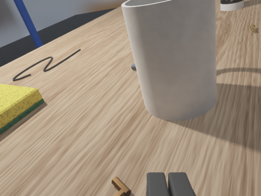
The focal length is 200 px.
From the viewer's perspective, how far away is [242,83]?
8.81 inches

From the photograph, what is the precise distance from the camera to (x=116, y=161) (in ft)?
0.566

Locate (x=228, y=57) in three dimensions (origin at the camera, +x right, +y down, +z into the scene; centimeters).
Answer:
(13.4, -5.5, 28.2)

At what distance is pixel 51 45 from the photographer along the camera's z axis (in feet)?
1.965

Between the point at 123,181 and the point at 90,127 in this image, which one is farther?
the point at 90,127

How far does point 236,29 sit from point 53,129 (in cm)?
34.5

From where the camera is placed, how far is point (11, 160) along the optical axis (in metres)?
0.206

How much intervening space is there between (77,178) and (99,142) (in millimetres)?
40

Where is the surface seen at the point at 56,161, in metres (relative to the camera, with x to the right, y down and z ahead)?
(-0.069, 0.059, 0.189)

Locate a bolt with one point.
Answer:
(253, 27)

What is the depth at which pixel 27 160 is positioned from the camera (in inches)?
7.83

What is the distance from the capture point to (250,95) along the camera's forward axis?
204 mm

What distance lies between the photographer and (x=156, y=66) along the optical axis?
0.172m

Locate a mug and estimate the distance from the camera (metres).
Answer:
(174, 55), 0.162 metres

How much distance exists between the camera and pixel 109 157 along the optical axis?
178mm

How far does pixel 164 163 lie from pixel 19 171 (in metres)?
0.134

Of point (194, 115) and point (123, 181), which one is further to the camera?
point (194, 115)

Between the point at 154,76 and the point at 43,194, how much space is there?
0.132 m

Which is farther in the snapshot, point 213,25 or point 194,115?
point 194,115
